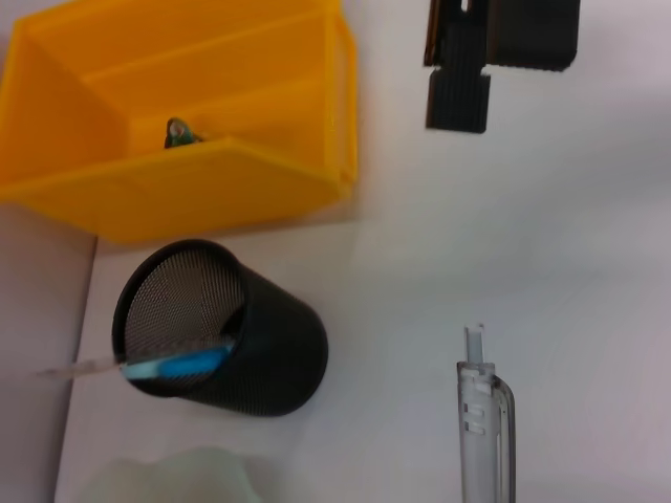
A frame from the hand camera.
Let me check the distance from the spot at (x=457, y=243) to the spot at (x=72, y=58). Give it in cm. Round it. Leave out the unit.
30
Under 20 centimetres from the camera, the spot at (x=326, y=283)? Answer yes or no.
no
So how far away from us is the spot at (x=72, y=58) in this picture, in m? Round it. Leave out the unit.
0.46
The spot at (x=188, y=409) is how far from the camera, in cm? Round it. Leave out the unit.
43
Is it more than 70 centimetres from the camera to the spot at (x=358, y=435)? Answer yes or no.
no
